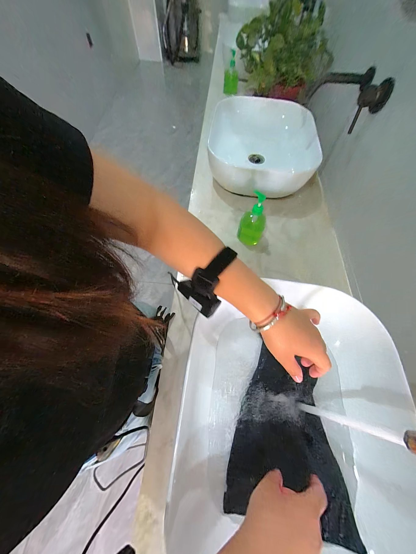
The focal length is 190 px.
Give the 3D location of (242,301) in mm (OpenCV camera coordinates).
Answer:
(46, 32, 251)

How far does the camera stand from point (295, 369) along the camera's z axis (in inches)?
10.63

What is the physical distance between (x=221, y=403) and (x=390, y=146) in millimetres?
909

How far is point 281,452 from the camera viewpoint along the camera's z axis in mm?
352

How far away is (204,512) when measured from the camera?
0.986 feet

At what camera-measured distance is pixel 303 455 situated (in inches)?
13.74

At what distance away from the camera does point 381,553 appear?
0.942 feet

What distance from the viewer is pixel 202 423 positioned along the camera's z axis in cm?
36.3

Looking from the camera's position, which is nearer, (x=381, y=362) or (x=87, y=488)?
(x=381, y=362)

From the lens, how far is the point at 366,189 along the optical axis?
0.73 meters

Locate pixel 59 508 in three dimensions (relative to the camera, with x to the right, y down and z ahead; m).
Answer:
(-0.704, 1.094, 0.891)

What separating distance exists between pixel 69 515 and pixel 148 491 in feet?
3.31

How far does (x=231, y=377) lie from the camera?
1.369 ft

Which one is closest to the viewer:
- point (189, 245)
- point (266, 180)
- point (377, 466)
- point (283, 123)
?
point (189, 245)

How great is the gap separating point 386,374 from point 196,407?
1.249 ft

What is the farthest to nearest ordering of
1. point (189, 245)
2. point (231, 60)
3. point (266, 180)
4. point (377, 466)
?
point (231, 60), point (266, 180), point (377, 466), point (189, 245)

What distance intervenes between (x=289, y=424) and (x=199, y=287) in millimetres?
349

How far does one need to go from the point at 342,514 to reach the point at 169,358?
41.1cm

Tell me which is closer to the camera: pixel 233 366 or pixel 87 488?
pixel 233 366

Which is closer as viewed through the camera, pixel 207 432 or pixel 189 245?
pixel 189 245

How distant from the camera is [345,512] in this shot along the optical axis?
1.048 ft

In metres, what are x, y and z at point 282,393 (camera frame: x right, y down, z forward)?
(0.156, 0.245, 0.395)

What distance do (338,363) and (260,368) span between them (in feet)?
0.58
